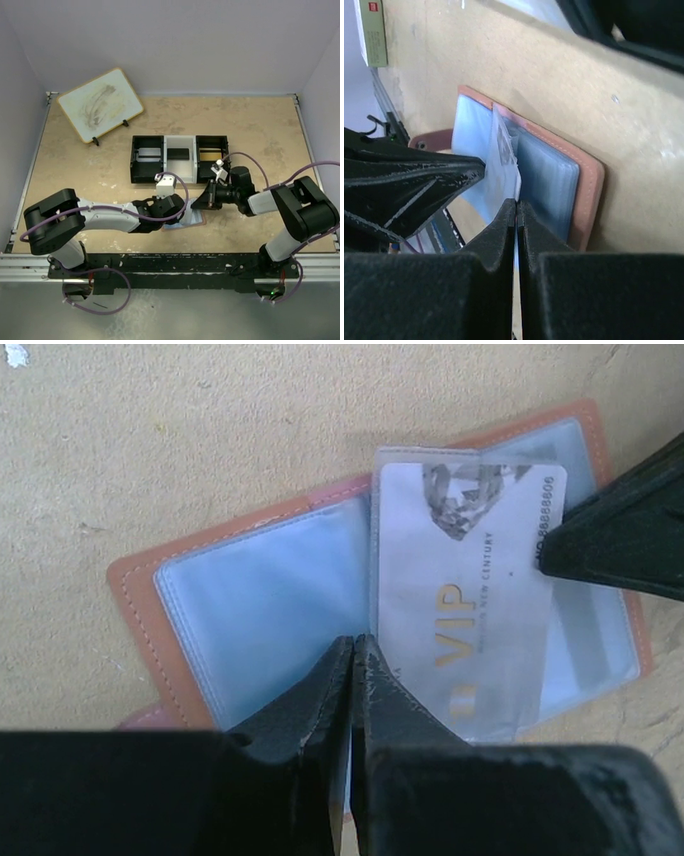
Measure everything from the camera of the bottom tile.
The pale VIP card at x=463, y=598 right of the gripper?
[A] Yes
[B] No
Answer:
[A] Yes
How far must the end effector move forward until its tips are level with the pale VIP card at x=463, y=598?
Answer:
1.3 centimeters.
